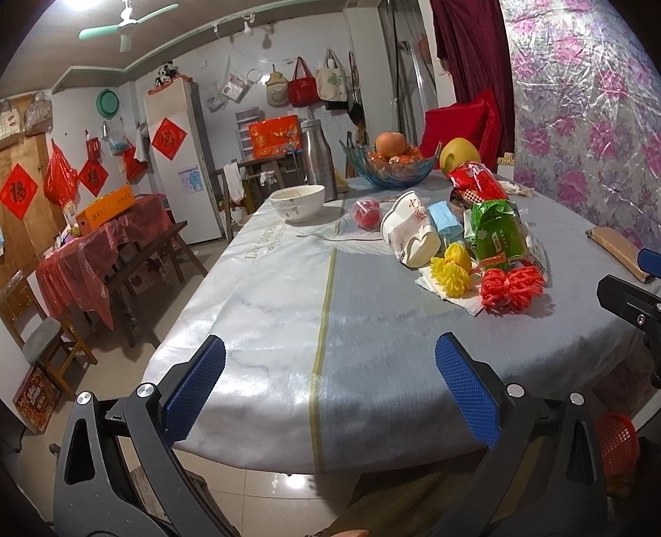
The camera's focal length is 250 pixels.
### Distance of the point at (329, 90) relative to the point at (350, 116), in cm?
35.9

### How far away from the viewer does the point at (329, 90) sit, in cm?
202.1

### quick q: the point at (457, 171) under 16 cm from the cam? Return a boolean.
false

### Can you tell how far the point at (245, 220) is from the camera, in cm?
221.9

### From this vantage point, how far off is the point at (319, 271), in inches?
13.7

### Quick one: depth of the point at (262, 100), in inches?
83.2

